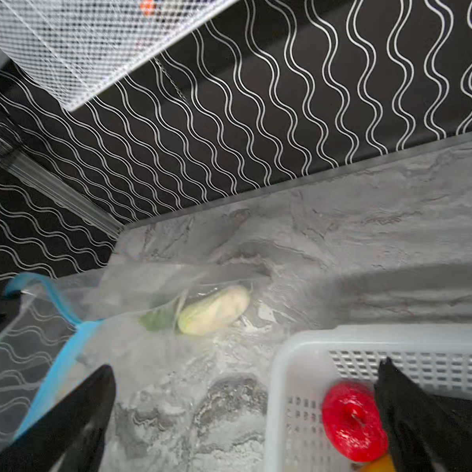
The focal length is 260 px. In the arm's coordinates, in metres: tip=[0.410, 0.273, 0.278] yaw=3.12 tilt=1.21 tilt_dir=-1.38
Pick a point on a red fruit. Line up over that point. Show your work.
Red fruit: pixel (352, 425)
Where the gripper would land: (358, 424)
Error right in the picture ≈ -0.005 m
Error up in the picture ≈ 0.000 m
Picture right, in the arm's axes = (cos(yaw), sin(yaw)) = (cos(3.12), sin(3.12)) = (-1.000, 0.022)
Picture up, in the arm's axes = (-sin(yaw), cos(yaw)) = (-0.022, -1.000)
Move = error right × picture right + error up × picture up = -0.005 × (-1.000, 0.022) + 0.000 × (-0.022, -1.000) = (0.005, 0.000) m
New position = tip + move = (0.410, 0.273) + (0.005, 0.000) = (0.415, 0.273) m
Distance to move = √(0.005² + 0.000²) = 0.005 m
Lined up before moving (within 0.02 m)? 0.005 < 0.02, so yes
